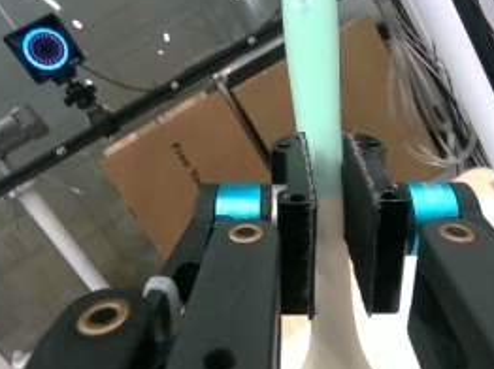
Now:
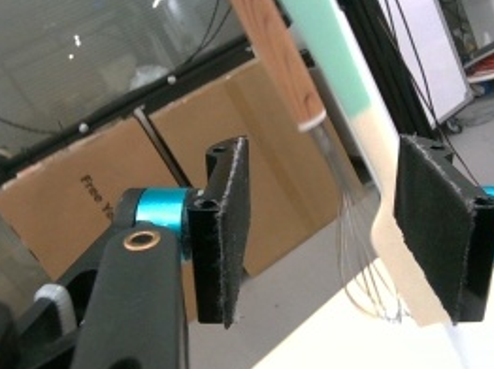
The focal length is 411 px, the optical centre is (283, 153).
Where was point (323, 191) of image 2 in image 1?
[400, 163]
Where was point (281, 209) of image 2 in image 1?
hidden
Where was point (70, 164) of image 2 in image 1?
[162, 133]
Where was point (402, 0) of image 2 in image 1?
out of view
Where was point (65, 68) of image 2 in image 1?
[157, 52]
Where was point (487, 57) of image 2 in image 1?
out of view
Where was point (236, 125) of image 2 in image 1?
hidden
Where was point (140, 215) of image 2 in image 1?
on the gripper
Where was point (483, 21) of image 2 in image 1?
out of view
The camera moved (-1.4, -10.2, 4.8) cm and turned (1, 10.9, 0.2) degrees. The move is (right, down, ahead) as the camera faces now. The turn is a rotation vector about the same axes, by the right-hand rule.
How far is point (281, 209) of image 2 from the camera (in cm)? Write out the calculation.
Match in image 1: hidden, so can't triangulate
Depth by eye ≈ 199.3 cm
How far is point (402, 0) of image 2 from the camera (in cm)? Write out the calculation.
Match in image 1: out of view, so can't triangulate
Depth by eye ≈ 216.9 cm
